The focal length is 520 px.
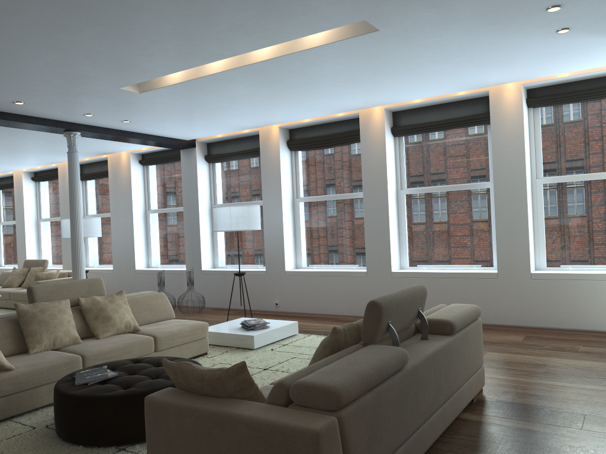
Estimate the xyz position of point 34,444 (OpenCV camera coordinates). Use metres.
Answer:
(-1.78, 1.44, 3.48)

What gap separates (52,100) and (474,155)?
540cm

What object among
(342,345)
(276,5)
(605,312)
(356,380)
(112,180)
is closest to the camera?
(356,380)

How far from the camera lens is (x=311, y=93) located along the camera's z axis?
21.0 feet

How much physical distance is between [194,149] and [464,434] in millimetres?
7329

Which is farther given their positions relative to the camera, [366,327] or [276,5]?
[276,5]

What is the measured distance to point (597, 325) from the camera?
240 inches

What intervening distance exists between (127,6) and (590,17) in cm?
367

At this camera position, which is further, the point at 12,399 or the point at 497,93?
the point at 497,93

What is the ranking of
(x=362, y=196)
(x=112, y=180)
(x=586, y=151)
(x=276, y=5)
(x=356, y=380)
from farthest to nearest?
1. (x=112, y=180)
2. (x=362, y=196)
3. (x=586, y=151)
4. (x=276, y=5)
5. (x=356, y=380)

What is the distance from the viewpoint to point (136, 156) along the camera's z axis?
34.6 ft

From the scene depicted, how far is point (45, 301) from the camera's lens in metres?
4.95

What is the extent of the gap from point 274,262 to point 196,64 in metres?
4.14

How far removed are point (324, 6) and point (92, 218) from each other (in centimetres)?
722

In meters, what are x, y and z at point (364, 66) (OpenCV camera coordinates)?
(0.63, -1.65, 5.40)

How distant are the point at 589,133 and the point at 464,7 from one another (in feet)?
11.0

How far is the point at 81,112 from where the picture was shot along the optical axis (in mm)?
6832

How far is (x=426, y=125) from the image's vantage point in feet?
24.1

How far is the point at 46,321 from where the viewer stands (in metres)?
4.67

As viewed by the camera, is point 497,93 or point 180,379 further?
point 497,93

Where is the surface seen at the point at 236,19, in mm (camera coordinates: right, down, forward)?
(-511, -1597, 4028)

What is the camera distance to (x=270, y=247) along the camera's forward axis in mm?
8617

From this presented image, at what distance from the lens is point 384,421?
2.56 meters
